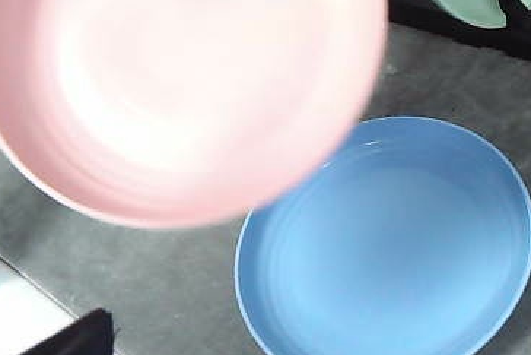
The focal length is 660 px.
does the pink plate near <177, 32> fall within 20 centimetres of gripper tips no
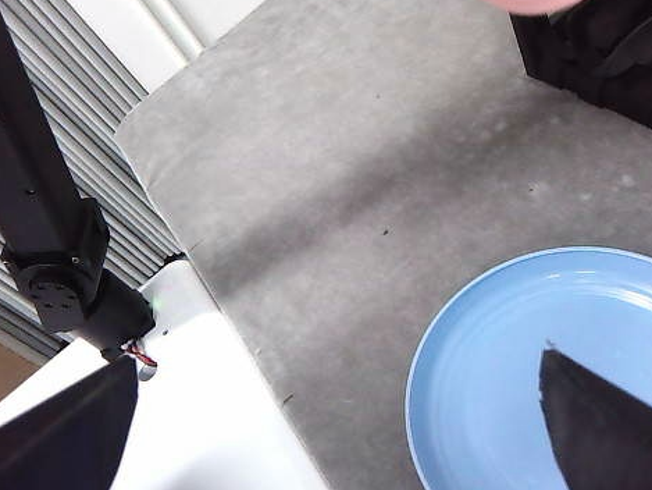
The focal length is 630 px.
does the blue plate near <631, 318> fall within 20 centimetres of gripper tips no
